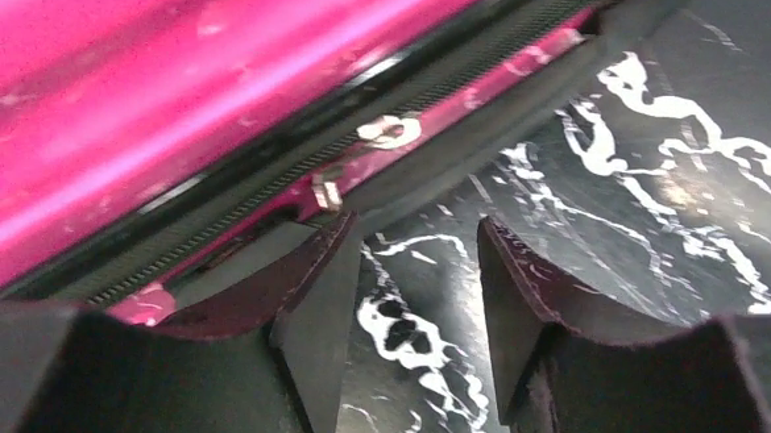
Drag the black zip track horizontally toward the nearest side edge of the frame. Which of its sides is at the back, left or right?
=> right
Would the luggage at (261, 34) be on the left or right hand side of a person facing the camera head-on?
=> right
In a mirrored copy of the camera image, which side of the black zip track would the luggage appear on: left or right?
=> left
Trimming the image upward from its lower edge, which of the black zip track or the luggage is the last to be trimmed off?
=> the luggage
